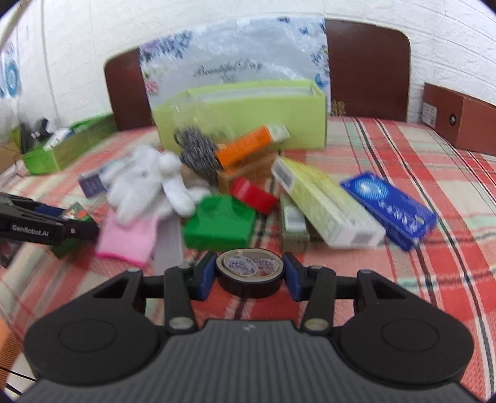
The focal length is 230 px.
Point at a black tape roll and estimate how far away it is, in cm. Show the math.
Position in the image: (241, 283)
Opposite edges: (218, 273), (283, 273)
Size in pixels = 283 - 218 = 65 px
Real size ≈ 3.3 cm
Distance = focal length * real size / size in pixels = 230 * 3.3 / 65 = 11.7 cm
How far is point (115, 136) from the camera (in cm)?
58.4
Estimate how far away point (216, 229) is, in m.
0.19
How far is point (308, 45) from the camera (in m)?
0.41
